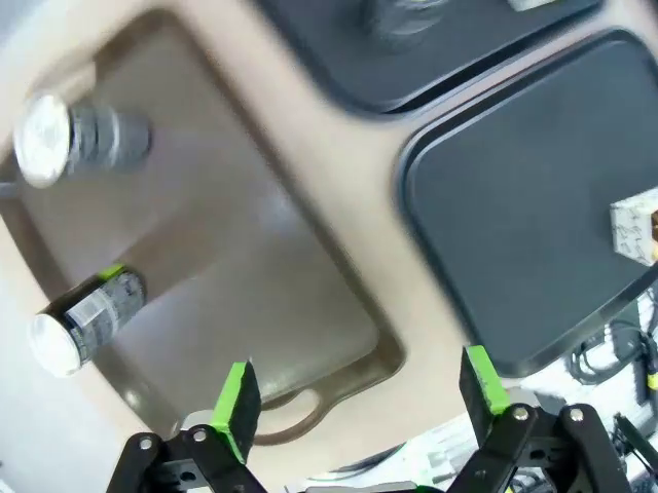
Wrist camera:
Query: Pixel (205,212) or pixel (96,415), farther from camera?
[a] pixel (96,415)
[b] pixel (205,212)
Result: a
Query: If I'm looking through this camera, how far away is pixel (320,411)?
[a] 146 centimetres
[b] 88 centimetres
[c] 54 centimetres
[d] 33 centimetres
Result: d
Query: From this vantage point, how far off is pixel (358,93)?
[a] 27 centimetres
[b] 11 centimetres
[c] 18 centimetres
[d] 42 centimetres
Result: a
